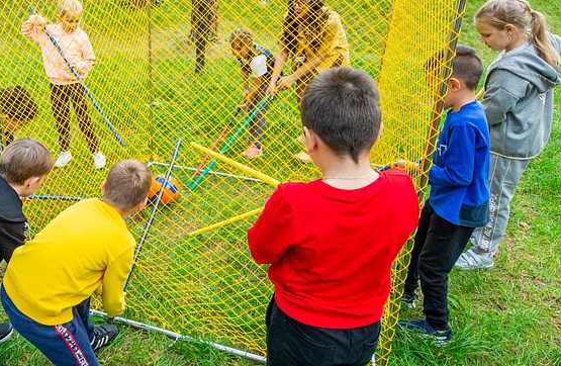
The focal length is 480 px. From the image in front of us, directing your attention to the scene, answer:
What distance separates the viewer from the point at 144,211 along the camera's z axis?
3.16 metres

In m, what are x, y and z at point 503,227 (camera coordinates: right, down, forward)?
(1.14, 0.21, 2.99)

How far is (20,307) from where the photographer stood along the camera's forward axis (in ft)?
4.87

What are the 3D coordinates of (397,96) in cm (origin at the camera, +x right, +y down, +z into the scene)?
(65, -52, 301)

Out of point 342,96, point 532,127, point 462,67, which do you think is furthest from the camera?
point 532,127

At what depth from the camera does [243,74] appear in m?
3.99

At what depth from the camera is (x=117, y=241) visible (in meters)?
1.52

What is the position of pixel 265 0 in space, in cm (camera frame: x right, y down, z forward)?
(-28, -305, 783)

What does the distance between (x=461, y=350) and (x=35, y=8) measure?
2.94 m

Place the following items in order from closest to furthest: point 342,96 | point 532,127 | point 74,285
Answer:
point 342,96
point 74,285
point 532,127

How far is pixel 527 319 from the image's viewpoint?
2758mm

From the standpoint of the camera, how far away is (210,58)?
5743 mm

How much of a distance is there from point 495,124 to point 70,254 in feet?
7.00

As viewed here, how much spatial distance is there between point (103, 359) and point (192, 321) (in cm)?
47

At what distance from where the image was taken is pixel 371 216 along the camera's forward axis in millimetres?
1309

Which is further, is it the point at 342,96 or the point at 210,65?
the point at 210,65

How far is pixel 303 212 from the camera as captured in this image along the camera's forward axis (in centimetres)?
128

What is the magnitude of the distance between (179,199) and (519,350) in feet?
6.73

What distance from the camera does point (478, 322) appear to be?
8.77 feet

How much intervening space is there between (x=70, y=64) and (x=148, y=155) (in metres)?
1.00

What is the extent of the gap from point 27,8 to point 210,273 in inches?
74.5

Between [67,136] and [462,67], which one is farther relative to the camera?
[67,136]
